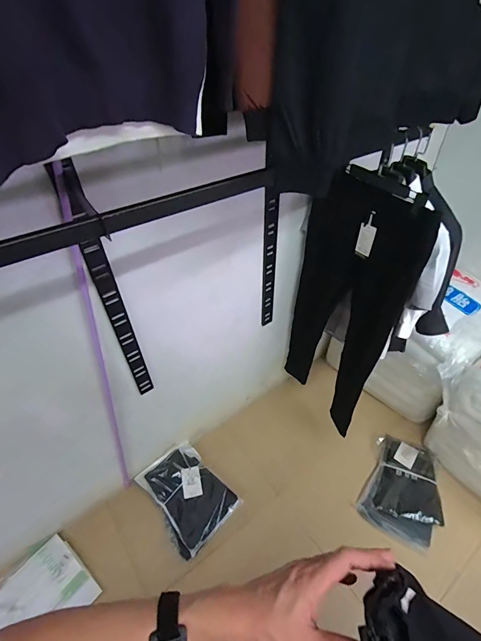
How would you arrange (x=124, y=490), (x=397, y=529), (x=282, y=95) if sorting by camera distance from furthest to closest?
(x=124, y=490) → (x=397, y=529) → (x=282, y=95)

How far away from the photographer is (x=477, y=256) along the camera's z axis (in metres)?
1.584

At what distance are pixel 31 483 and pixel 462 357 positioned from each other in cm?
164.6

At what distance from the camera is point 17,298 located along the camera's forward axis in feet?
2.463

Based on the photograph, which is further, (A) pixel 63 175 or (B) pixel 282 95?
(A) pixel 63 175

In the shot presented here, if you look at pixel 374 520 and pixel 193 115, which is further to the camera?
pixel 374 520

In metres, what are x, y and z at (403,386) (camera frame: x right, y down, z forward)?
(0.787, 0.319, 1.641)

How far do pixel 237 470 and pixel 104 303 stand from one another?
106.5 centimetres

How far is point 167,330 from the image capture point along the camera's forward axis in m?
1.220

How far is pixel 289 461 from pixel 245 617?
1.325 metres

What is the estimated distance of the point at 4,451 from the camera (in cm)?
103.9

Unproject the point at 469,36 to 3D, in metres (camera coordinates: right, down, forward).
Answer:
(0.443, -0.548, 0.659)

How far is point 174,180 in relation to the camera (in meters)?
0.872

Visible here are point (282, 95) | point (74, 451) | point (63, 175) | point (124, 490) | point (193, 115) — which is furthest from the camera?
point (124, 490)

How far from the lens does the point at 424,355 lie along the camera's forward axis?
1431 millimetres

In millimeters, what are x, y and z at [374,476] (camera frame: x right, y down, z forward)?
(596, 694, 1516)

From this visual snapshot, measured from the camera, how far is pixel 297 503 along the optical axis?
4.873ft

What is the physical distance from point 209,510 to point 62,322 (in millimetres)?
1006

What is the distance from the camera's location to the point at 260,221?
1089mm

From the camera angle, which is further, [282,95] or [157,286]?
[157,286]

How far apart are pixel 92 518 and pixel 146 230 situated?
134.6 centimetres

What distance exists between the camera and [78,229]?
501 millimetres

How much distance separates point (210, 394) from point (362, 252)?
2.977 ft
